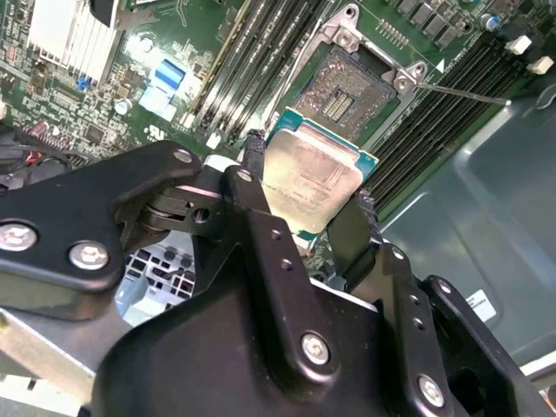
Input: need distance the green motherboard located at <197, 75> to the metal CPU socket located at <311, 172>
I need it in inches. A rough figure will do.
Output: 5
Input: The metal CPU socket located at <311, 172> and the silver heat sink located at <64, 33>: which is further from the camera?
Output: silver heat sink
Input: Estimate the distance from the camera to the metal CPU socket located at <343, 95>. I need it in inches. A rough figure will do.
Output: 9
